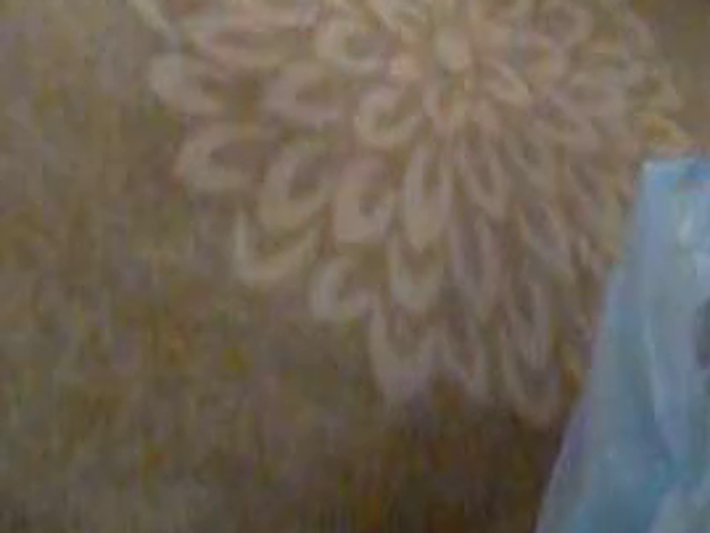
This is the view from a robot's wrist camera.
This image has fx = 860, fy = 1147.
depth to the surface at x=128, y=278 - 50.7 centimetres
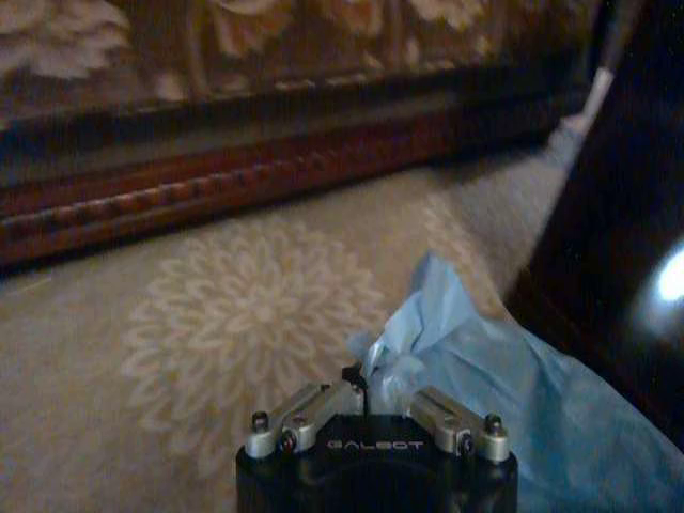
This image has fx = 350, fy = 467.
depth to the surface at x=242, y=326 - 60.3 centimetres
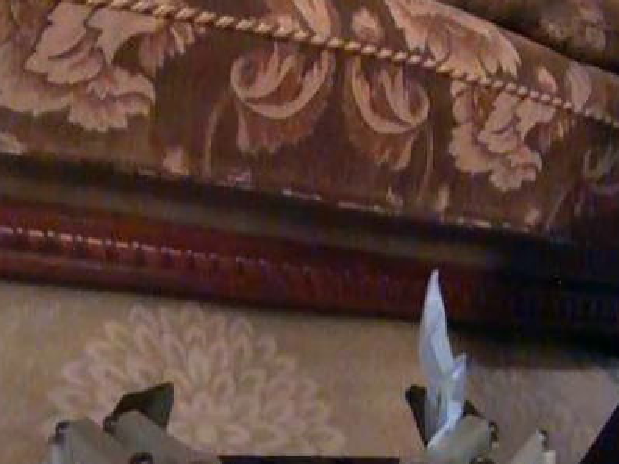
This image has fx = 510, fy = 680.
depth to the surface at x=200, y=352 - 84.5 centimetres
